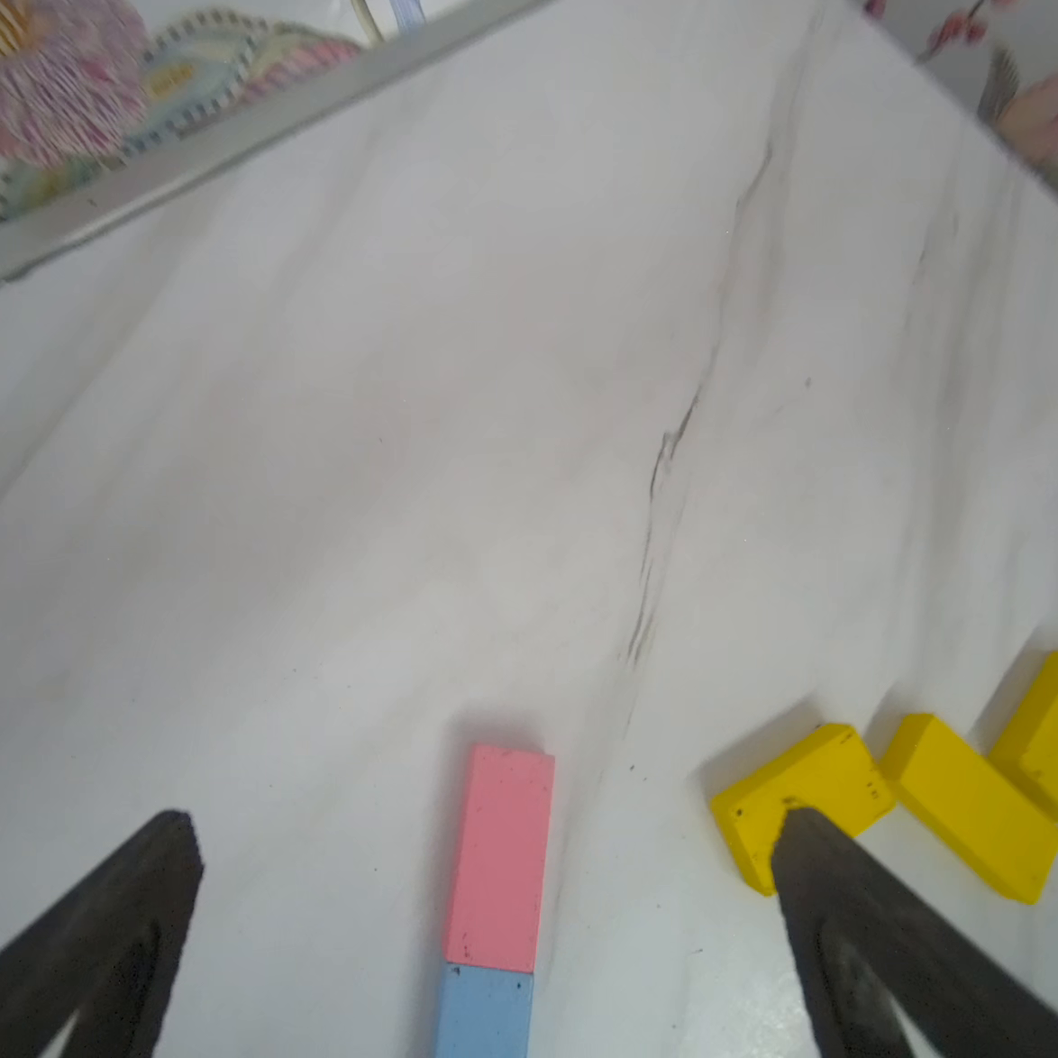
To fit around the pink block @ 499,858, the fingers should spread 2.9 cm.
